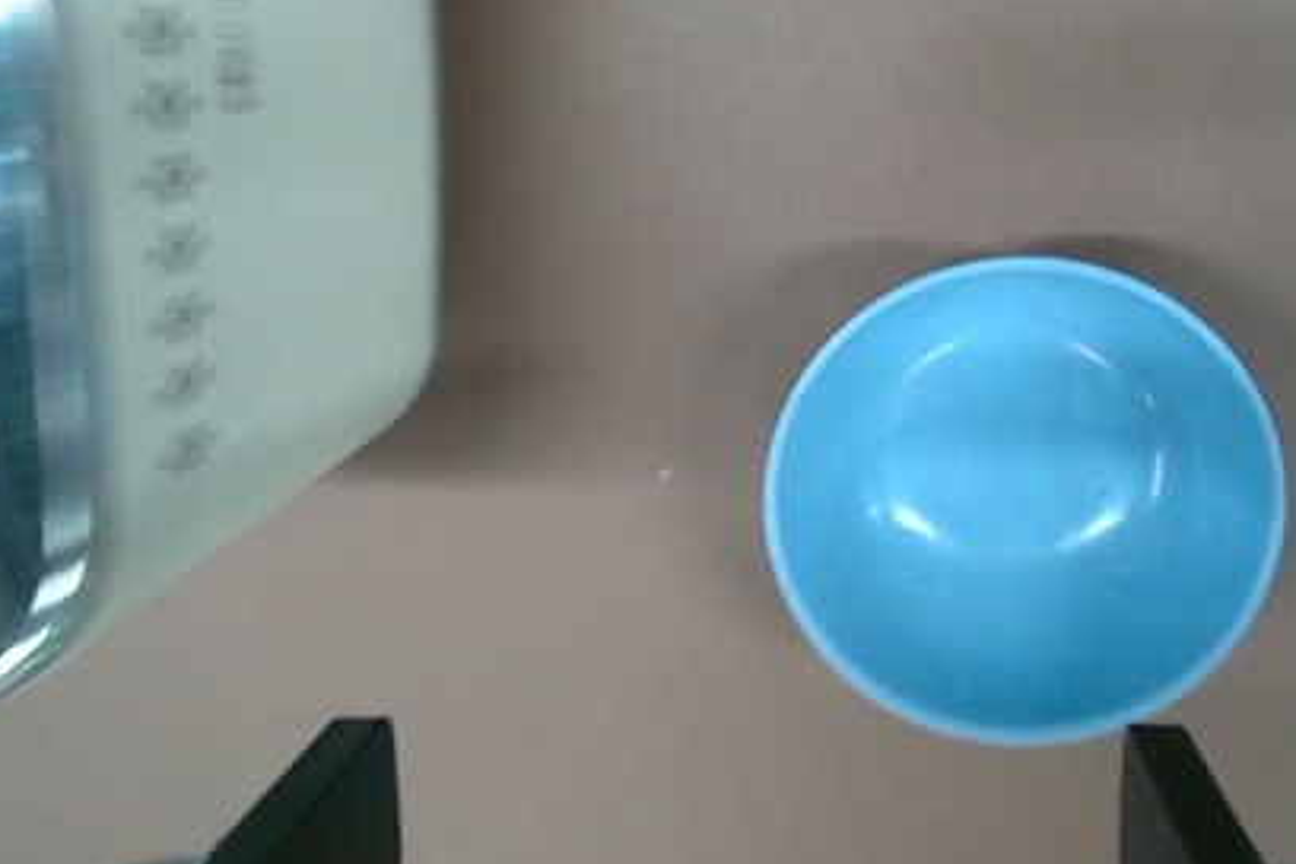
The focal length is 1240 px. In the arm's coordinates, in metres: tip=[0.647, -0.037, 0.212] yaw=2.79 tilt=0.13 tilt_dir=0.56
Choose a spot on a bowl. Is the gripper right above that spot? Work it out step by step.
Bowl: at (1027, 497)
Spot straight below the gripper: (853, 424)
Gap right in the image ≈ 0.049 m
Gap up in the image ≈ -0.024 m
Image right, in the arm's axes = (cos(yaw), sin(yaw)) = (cos(2.79), sin(2.79)) = (-0.939, 0.344)
Image up, in the arm's axes = (-sin(yaw), cos(yaw)) = (-0.344, -0.939)
Move = gap right × image right + gap up × image up = 0.049 × (-0.939, 0.344) + (-0.024) × (-0.344, -0.939) = (-0.038, 0.039) m
New position = tip + move = (0.647, -0.037) + (-0.038, 0.039) = (0.609, 0.002) m
Distance to move = √((-0.038)² + 0.039²) = 0.054 m
Lined up (within 0.02 m)? 0.054 ≥ 0.02, so no
